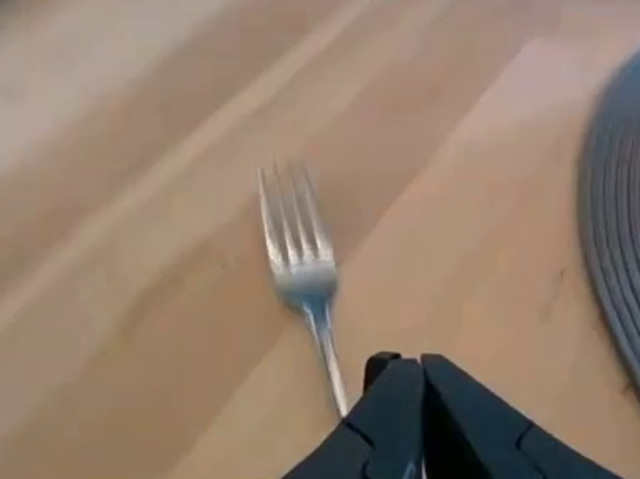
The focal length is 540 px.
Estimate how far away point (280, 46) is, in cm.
29.8
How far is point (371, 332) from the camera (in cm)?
21.2
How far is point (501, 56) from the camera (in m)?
0.293
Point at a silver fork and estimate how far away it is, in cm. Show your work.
Position in the image: (300, 272)
Endpoints: (280, 296), (337, 282)
Apparent size = √((337 - 280)² + (296 - 282)²) = 59 px
Physical size ≈ 2.4 cm
Depth = focal length × physical size / apparent size = 540 × 2.4 / 59 = 22.0 cm
